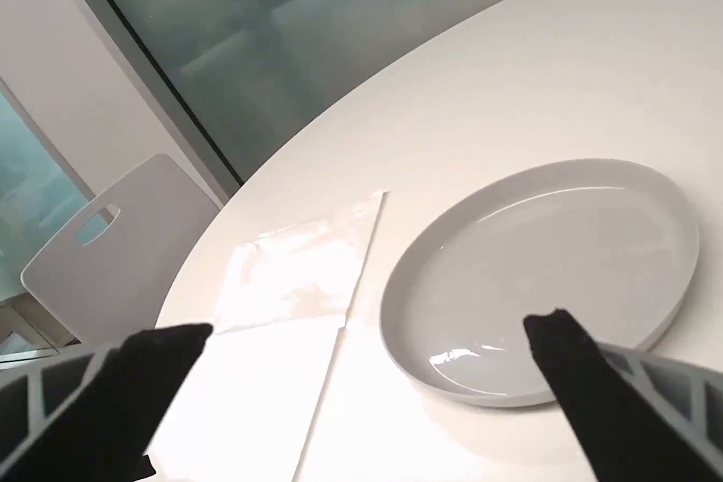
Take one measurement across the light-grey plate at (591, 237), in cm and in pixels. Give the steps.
True size ≈ 18.1 cm
Edges: (395, 360), (687, 201)
Size in the image = sqrt((687 - 395)^2 + (360 - 201)^2) = 332 px
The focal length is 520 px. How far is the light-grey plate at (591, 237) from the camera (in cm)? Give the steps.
Distance from the camera = focal length * true size / size in the image = 520 * 18.1 / 332 = 28.3 cm
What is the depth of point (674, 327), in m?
0.226
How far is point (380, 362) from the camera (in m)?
0.315
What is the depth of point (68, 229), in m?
1.016
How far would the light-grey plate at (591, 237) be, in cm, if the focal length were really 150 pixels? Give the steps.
Distance from the camera = focal length * true size / size in the image = 150 * 18.1 / 332 = 8.2 cm
